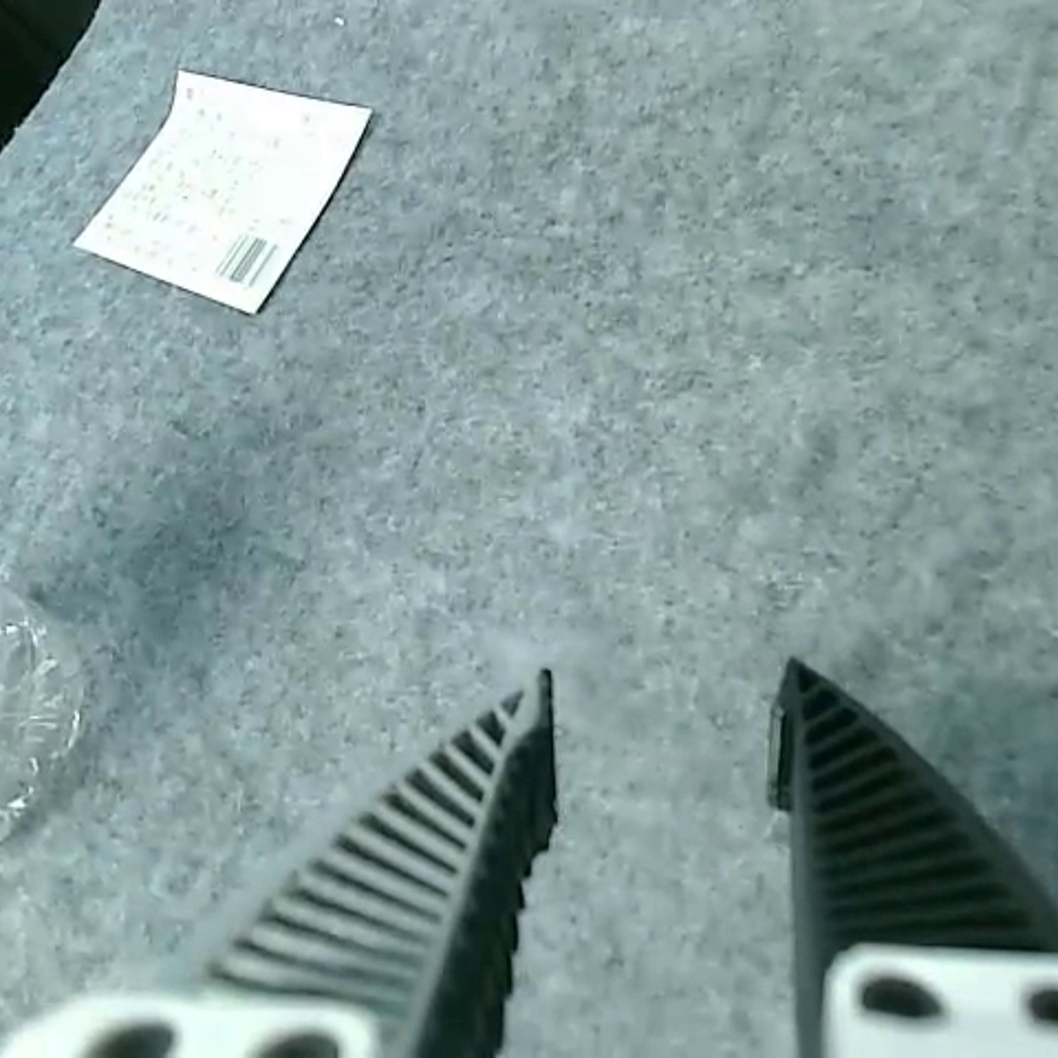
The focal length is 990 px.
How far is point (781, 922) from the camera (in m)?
0.164
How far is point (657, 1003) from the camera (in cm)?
16.8
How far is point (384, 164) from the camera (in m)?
0.260
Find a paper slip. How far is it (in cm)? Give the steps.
Position in the image: (225, 188)
Endpoints: (165, 281), (281, 93)
Size in pixels = √((281 − 165)² + (281 − 93)²) = 221 px
Actual size ≈ 6.3 cm
Depth = focal length × actual size / size in pixels = 990 × 6.3 / 221 = 28.2 cm
